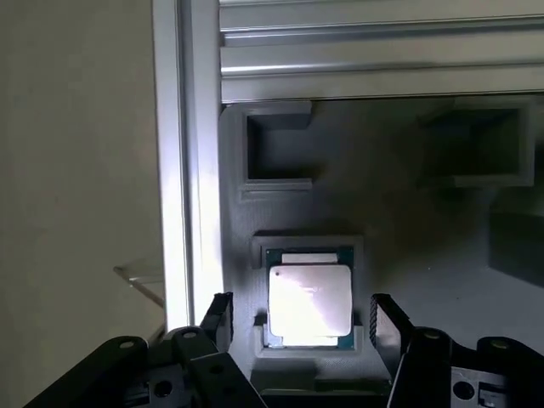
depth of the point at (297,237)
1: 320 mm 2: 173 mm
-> 2
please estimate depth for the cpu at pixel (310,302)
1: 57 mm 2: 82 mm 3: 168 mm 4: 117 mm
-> 3
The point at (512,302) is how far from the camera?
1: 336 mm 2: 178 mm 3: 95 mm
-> 2
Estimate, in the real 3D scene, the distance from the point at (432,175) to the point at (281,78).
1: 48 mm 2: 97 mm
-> 2
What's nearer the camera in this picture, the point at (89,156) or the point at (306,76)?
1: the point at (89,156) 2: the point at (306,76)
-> 2
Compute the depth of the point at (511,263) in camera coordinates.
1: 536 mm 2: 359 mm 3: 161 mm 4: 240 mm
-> 3
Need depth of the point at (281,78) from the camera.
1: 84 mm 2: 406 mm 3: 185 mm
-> 3
